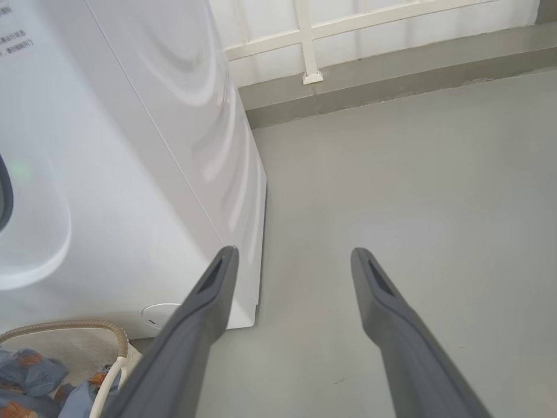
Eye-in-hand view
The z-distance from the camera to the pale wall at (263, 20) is 36.6 inches.
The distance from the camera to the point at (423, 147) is 27.2 inches.
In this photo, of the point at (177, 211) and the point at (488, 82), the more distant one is the point at (488, 82).
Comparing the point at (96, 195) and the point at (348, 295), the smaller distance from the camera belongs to the point at (96, 195).
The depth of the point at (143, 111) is 10.2 inches.
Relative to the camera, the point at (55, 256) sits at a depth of 13.5 inches.
